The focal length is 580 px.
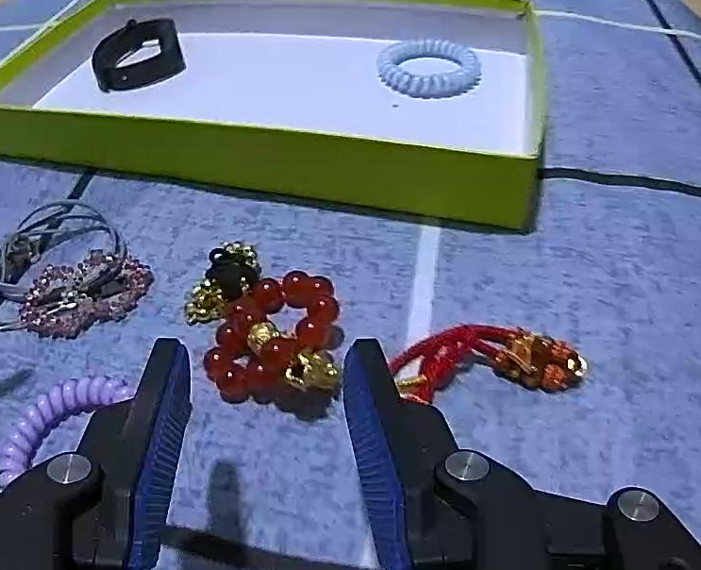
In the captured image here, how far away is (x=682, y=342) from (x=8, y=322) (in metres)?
0.238

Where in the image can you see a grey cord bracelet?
(50, 240)

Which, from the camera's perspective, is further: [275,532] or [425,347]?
[425,347]

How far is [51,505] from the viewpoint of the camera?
6.8 cm

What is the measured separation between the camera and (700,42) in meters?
0.312

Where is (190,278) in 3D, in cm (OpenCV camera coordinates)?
(-5.8, -0.2, 20.4)

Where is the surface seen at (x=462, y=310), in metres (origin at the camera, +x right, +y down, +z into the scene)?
(0.037, 0.009, 0.190)

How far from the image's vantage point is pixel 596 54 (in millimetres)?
298

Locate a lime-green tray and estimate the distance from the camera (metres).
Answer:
(267, 155), 0.214 metres

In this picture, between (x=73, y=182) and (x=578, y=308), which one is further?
(x=73, y=182)

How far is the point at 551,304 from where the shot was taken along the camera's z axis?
0.188 m

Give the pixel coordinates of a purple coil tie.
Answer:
[59, 410]

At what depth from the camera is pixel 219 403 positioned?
0.170 m

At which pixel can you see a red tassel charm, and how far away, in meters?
[493,358], 0.172 meters

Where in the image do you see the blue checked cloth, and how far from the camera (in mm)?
(644,287), 190 mm

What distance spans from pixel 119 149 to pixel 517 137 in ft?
0.580

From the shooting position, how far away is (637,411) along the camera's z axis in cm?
15.9

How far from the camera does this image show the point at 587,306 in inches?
7.33

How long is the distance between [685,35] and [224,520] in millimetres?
383

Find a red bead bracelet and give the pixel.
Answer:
[276, 334]

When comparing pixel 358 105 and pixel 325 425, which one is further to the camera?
pixel 358 105

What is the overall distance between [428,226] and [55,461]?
0.165 m

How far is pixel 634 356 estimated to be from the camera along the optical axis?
0.172 metres
